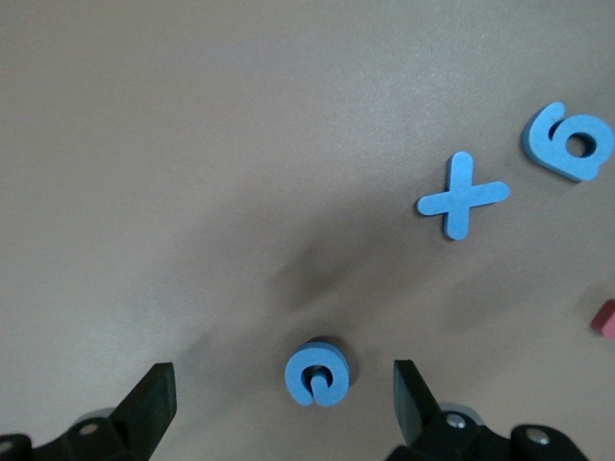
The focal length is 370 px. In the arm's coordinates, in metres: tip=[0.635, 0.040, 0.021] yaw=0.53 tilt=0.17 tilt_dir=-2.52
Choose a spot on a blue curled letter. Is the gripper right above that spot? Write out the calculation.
Blue curled letter: at (545, 136)
Where the gripper would land: (293, 350)
Gap right in the picture ≈ 0.107 m
Gap up in the picture ≈ 0.098 m
Picture right, in the arm's axes = (cos(yaw), sin(yaw)) = (cos(0.53), sin(0.53)) = (0.863, 0.506)
Picture up, in the arm's axes = (-sin(yaw), cos(yaw)) = (-0.506, 0.863)
Move = gap right × picture right + gap up × picture up = 0.107 × (0.863, 0.506) + 0.098 × (-0.506, 0.863) = (0.043, 0.139) m
New position = tip + move = (0.635, 0.040) + (0.043, 0.139) = (0.678, 0.179) m
Distance to move = √(0.043² + 0.139²) = 0.145 m
Lined up (within 0.02 m)? 0.145 ≥ 0.02, so no
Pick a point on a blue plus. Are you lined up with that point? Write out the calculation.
Blue plus: at (454, 204)
Where the gripper would land: (293, 350)
Gap right in the picture ≈ 0.073 m
Gap up in the picture ≈ 0.071 m
Picture right, in the arm's axes = (cos(yaw), sin(yaw)) = (cos(0.53), sin(0.53)) = (0.863, 0.506)
Picture up, in the arm's axes = (-sin(yaw), cos(yaw)) = (-0.506, 0.863)
Move = gap right × picture right + gap up × picture up = 0.073 × (0.863, 0.506) + 0.071 × (-0.506, 0.863) = (0.027, 0.098) m
New position = tip + move = (0.635, 0.040) + (0.027, 0.098) = (0.662, 0.138) m
Distance to move = √(0.027² + 0.098²) = 0.102 m
Lined up (within 0.02 m)? 0.102 ≥ 0.02, so no
